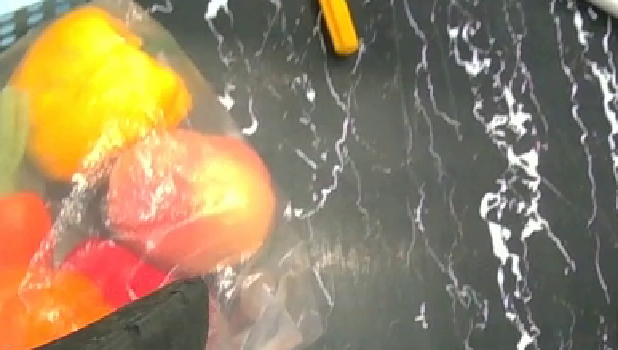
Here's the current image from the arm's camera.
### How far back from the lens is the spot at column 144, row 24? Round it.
0.37 metres.

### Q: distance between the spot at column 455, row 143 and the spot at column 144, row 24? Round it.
0.23 metres.

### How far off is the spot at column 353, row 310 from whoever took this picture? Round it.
0.43 metres.

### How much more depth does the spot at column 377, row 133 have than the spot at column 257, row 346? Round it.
0.12 metres.

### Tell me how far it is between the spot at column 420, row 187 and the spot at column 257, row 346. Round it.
0.18 metres.

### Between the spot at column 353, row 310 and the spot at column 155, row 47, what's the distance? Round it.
0.19 metres.

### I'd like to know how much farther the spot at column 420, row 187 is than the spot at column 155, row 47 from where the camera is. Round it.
0.11 metres.

